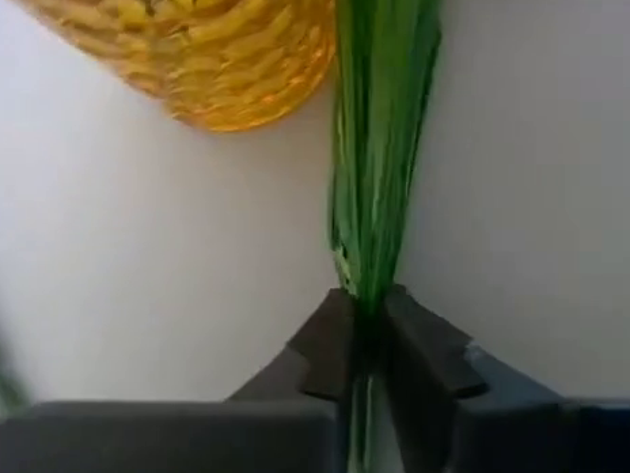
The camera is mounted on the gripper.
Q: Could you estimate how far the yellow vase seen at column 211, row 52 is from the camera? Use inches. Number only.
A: 3.1
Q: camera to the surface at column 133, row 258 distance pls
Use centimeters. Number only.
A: 12.1
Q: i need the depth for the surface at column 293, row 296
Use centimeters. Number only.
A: 11.5
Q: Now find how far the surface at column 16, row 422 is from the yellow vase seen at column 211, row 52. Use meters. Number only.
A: 0.066
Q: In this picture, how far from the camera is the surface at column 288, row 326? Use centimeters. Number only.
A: 11.4
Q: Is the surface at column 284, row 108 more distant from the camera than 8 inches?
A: No.
